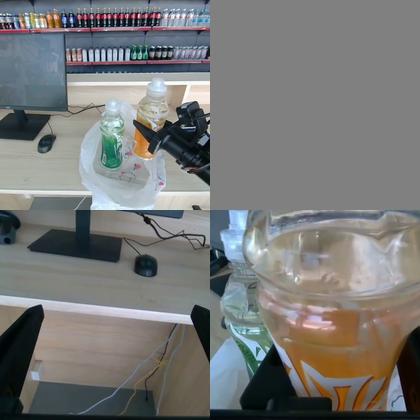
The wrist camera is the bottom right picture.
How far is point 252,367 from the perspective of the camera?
0.17 meters

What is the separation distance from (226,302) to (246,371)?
130 millimetres

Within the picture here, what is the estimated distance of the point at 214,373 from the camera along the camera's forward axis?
0.23 m

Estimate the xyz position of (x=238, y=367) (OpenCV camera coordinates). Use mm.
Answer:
(-88, 62, 237)

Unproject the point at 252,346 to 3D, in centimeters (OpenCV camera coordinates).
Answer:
(-4.7, 2.5, 15.5)

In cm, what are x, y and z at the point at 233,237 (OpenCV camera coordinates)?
(-5.0, -4.9, 12.6)

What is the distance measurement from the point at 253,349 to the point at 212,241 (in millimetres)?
557

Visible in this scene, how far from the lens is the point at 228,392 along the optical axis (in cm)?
23.8

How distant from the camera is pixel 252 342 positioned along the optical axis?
0.15 m

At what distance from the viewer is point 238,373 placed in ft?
0.79

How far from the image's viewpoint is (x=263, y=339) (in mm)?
150

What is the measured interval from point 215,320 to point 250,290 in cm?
35.7

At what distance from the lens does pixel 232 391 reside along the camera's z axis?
24.1 cm

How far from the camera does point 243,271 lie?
134 mm

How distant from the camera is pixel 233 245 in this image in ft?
0.42
